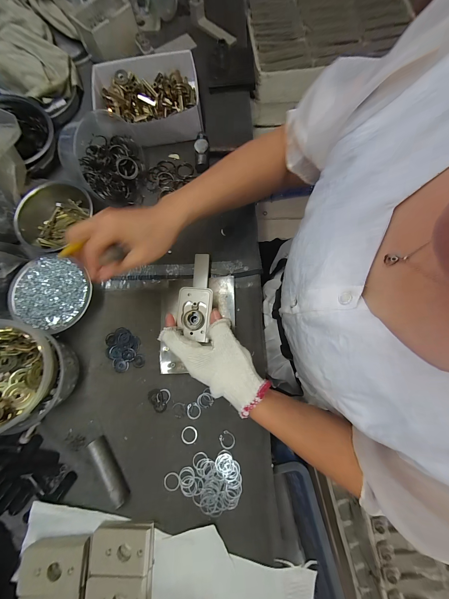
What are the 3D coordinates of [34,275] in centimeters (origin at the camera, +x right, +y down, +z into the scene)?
(-30.5, -3.8, 35.8)

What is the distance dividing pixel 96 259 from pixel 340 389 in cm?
29.7

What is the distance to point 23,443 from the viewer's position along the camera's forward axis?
335 millimetres

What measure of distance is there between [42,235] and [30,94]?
29.4 cm

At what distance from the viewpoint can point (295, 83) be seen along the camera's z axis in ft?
2.273

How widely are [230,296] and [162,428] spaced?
9.11 inches

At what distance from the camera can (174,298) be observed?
38.1 centimetres

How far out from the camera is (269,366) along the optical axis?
442 millimetres

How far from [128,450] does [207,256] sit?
0.327 m

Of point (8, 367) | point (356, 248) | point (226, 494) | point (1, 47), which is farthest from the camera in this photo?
point (1, 47)

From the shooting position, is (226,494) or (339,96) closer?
(339,96)

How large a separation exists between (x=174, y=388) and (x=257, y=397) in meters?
0.160

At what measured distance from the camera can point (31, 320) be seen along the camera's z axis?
342 millimetres

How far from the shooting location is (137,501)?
325 millimetres

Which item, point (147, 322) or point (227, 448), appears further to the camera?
point (147, 322)

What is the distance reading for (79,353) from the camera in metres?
0.377

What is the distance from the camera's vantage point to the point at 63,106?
0.464m

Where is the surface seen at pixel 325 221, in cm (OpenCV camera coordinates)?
(11.7, -9.1, 25.7)

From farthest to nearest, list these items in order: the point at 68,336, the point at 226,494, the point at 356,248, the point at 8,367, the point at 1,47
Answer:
the point at 1,47, the point at 68,336, the point at 226,494, the point at 8,367, the point at 356,248

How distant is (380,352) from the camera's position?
196 millimetres

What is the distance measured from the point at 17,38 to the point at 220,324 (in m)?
0.690

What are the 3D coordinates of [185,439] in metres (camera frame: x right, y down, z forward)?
(-0.059, 0.214, 0.340)

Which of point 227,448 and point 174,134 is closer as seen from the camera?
point 227,448
